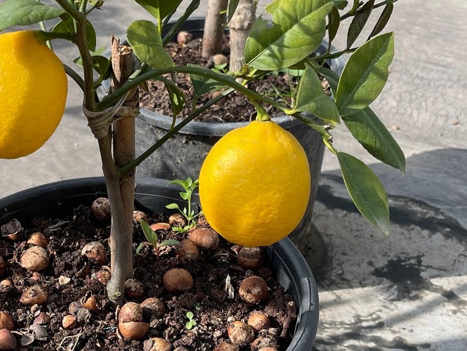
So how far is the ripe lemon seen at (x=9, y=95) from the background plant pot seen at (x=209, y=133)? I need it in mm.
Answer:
535mm.
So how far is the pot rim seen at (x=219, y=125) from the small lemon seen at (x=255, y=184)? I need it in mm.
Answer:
481mm.
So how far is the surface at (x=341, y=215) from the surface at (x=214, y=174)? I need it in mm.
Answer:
804mm.
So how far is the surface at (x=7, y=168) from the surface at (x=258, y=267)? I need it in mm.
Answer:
715mm.
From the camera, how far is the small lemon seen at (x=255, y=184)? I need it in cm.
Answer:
64.5cm.
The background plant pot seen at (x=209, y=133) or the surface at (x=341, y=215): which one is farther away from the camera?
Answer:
The surface at (x=341, y=215).
